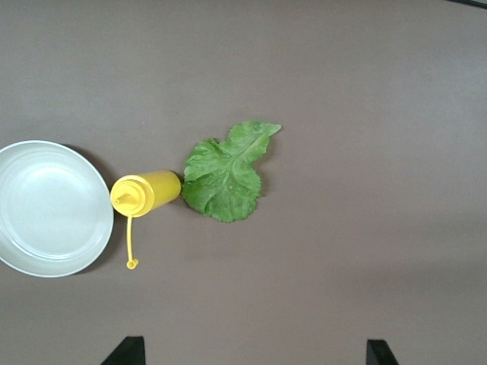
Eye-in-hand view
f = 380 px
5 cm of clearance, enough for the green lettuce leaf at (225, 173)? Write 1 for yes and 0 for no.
0
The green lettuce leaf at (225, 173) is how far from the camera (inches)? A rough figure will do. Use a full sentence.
The depth of the green lettuce leaf at (225, 173) is 21 in.
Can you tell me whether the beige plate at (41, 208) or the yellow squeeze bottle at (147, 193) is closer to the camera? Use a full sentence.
Comparing the beige plate at (41, 208) with the yellow squeeze bottle at (147, 193), the nearer to the camera is the yellow squeeze bottle.
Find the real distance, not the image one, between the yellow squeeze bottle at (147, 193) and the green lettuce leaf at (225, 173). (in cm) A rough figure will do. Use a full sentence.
Between the yellow squeeze bottle at (147, 193) and the green lettuce leaf at (225, 173), the distance is 14 cm.
